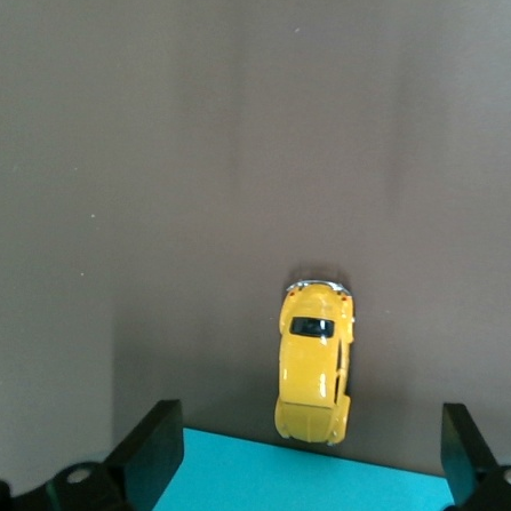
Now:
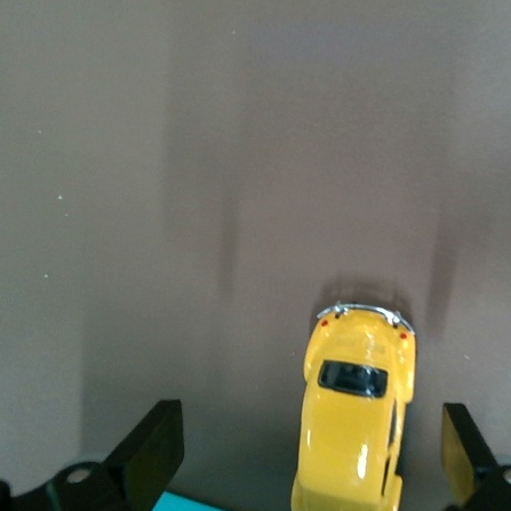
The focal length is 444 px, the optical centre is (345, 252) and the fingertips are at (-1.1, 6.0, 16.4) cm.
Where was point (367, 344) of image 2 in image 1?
[321, 305]
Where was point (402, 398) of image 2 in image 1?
[345, 339]
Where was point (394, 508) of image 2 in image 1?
[345, 418]
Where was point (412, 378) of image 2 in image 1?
[351, 326]
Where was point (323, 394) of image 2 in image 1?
[293, 340]
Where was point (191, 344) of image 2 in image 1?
[196, 317]
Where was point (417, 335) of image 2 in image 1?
[354, 299]
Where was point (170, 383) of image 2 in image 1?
[181, 347]
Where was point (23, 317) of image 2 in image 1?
[64, 306]
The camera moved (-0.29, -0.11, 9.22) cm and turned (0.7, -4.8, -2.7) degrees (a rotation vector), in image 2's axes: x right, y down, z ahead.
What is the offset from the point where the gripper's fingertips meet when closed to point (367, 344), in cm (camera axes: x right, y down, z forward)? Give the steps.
Match in image 1: (321, 305)
Lens distortion: small
With the camera's turn undone = (321, 305) rotated by (-0.7, 4.8, 2.7) degrees = (356, 310)
Shift in y = 310 - 344 = -34 px
Pixels from centre = 310 - 252 = 58 px
Depth = (focal length * move down - pixels from centre * move ahead) / shift = (444 * (-0.11) - 58 * 9.22) / (-34) = (-48.84 - 534.76) / (-34) = -583.6 / (-34) = 17.2 cm
Right of the camera = (x - centre x) * depth / focal length = (367 - 345) * 17.2 / 444 = 0.9 cm
Down from the camera = (y - centre y) * depth / focal length = (344 - 252) * 17.2 / 444 = 3.6 cm
Offset = (right, down, depth) - fingertips = (0.9, 3.6, 17.2) - (-1.1, 6.0, 16.4) = (2.0, -2.4, 0.8) cm
If I closed now, would that point be between the fingertips? no
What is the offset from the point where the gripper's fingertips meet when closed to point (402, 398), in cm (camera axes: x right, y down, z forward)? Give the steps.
Match in image 1: (345, 339)
Lens distortion: small
With the camera's turn undone = (345, 339) rotated by (-0.7, 4.8, 2.7) degrees = (378, 346)
Shift in y = 346 - 398 = -52 px
Pixels from centre = 346 - 252 = 94 px
Depth = (focal length * move down - pixels from centre * move ahead) / shift = (444 * (-0.11) - 94 * 9.22) / (-52) = (-48.84 - 866.68) / (-52) = -915.52 / (-52) = 17.6 cm
Right of the camera = (x - centre x) * depth / focal length = (402 - 345) * 17.6 / 444 = 2.3 cm
Down from the camera = (y - centre y) * depth / focal length = (398 - 252) * 17.6 / 444 = 5.8 cm
Offset = (right, down, depth) - fingertips = (2.3, 5.8, 17.6) - (-1.1, 6.0, 16.4) = (3.4, -0.2, 1.2) cm
If I closed now, would that point be between the fingertips? maybe
